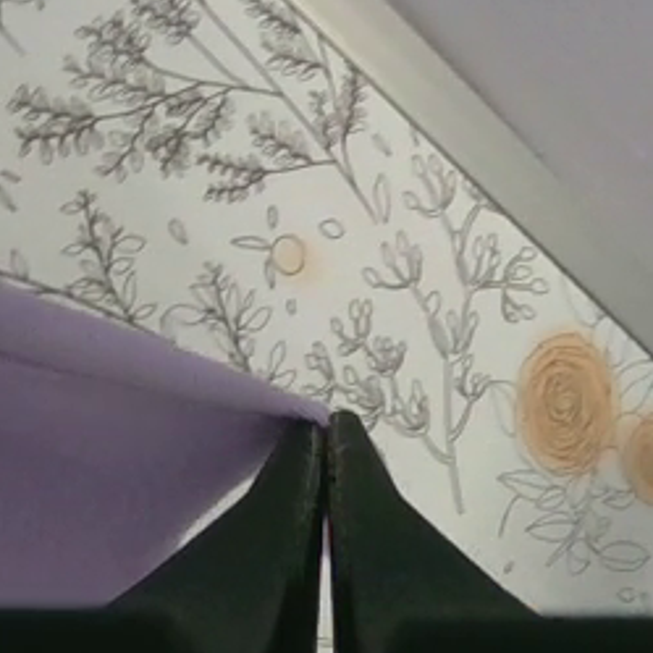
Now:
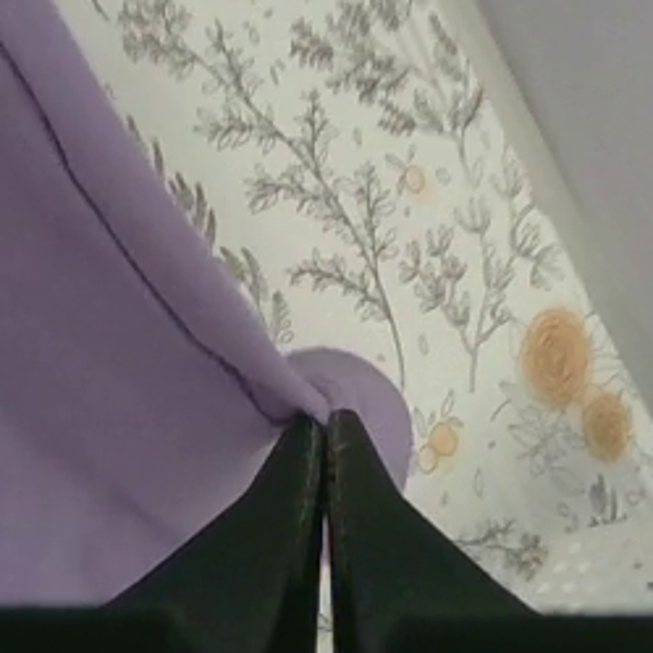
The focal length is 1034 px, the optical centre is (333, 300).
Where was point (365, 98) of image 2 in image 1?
[172, 166]
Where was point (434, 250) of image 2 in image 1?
[349, 344]
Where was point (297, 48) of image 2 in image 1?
[31, 137]
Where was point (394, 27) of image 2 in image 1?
[185, 33]
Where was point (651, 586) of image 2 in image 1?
out of view
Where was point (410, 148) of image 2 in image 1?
[268, 211]
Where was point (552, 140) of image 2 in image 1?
[481, 90]
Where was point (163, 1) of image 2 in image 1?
out of view
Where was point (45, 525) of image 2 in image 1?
out of view
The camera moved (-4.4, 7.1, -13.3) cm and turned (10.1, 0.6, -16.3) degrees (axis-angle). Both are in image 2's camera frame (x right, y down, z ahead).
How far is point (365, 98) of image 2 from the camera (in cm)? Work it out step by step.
Same point in image 1: (172, 166)
Lens distortion: small
Without the rotation = (172, 166) rotated by (-10.1, -0.6, 16.3) degrees = (181, 306)
Parallax in y = 306 − 98 = 208 px
Pixels from centre = 306 − 300 = 6 px
Depth = (focal length × move down − pixels from centre × move ahead) ÷ parallax = (1034 × 7.1 − 6 × (-13.3)) ÷ 208 = (7341.4 − (-79.8)) ÷ 208 = 7421.2 ÷ 208 = 35.7 cm
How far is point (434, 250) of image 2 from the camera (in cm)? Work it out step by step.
Same point in image 1: (349, 344)
Lens distortion: small
Without the rotation = (349, 344) rotated by (-10.1, -0.6, 16.3) degrees = (299, 529)
Parallax in y = 529 − 250 = 279 px
Pixels from centre = 529 − 300 = 229 px
Depth = (focal length × move down − pixels from centre × move ahead) ÷ parallax = (1034 × 7.1 − 229 × (-13.3)) ÷ 279 = (7341.4 − (-3045.7)) ÷ 279 = 10387.1 ÷ 279 = 37.2 cm
